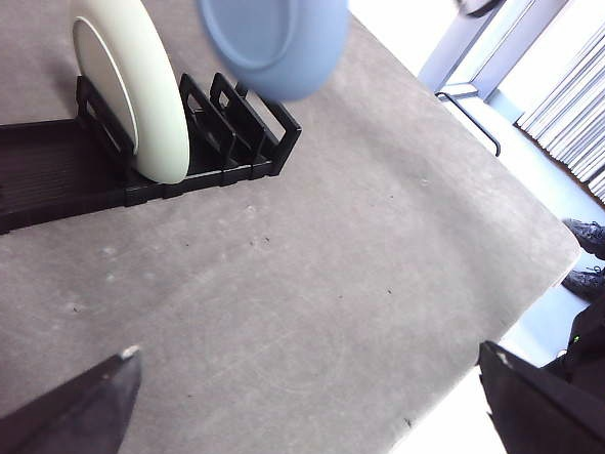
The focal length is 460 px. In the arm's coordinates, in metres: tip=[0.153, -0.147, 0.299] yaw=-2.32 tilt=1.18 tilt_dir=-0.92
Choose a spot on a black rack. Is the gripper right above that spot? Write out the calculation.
Black rack: at (44, 171)
Going straight down, the gripper lands: below the image
Offset right in the image ≈ -0.178 m
Offset up in the image ≈ 0.309 m
Image right, in the arm's axes = (cos(yaw), sin(yaw)) = (cos(-2.32), sin(-2.32)) = (-0.681, -0.732)
Image up, in the arm's axes = (-sin(yaw), cos(yaw)) = (0.732, -0.681)
Move = offset right × image right + offset up × image up = -0.178 × (-0.681, -0.732) + 0.309 × (0.732, -0.681) = (0.347, -0.080) m
New position = tip + move = (0.153, -0.147) + (0.347, -0.080) = (0.500, -0.227) m
Distance to move = √(0.347² + (-0.080)²) = 0.356 m
Lined up (within 0.02 m)? 0.356 ≥ 0.02, so no
